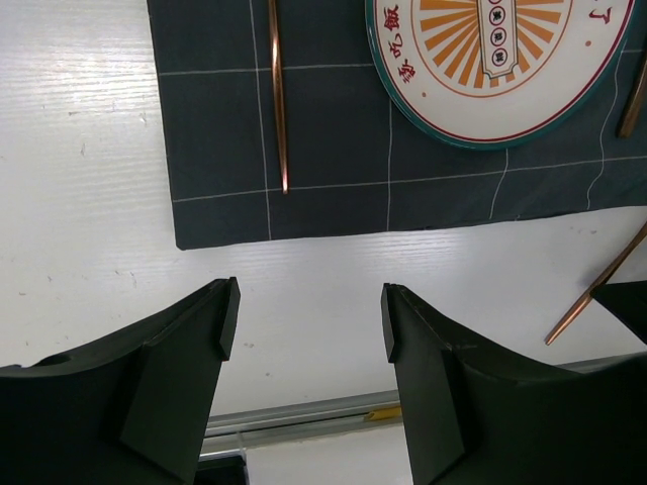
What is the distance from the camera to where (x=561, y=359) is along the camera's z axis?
0.45m

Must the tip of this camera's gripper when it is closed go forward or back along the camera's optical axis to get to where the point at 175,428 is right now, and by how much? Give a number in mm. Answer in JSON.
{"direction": "back", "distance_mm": 50}

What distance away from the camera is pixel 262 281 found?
13.77 inches

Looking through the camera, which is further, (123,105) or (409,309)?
(123,105)

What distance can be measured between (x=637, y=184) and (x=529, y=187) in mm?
114

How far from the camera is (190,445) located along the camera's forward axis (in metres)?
0.11

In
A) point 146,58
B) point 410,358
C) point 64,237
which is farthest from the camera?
point 64,237

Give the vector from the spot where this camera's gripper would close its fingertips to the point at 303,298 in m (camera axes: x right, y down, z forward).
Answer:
(-0.012, 0.031, 0.214)

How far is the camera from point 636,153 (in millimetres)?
346

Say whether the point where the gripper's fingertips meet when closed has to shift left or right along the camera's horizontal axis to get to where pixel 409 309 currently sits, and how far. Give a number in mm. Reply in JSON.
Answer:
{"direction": "right", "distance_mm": 30}

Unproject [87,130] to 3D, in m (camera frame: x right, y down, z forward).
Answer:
(-0.167, -0.082, 0.279)

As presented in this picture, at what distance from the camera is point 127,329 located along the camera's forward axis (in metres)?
0.10

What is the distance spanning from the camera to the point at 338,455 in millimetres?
449

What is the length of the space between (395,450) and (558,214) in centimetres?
31.4

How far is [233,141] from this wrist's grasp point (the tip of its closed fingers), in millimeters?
180

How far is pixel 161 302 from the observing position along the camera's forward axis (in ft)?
1.12

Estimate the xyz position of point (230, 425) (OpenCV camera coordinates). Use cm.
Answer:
(-9.7, 18.8, 41.3)

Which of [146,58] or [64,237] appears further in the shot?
[64,237]

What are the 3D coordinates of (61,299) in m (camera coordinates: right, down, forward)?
(-0.218, 0.044, 0.326)

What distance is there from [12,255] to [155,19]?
20.9 centimetres

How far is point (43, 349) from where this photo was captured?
0.34m

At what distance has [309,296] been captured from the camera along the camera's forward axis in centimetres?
36.4

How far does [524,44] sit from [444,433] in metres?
0.32

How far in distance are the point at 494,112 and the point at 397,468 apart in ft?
1.35

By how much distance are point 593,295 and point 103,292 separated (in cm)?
45.2

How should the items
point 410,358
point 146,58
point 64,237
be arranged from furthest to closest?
point 64,237, point 146,58, point 410,358

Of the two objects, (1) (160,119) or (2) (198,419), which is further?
(1) (160,119)
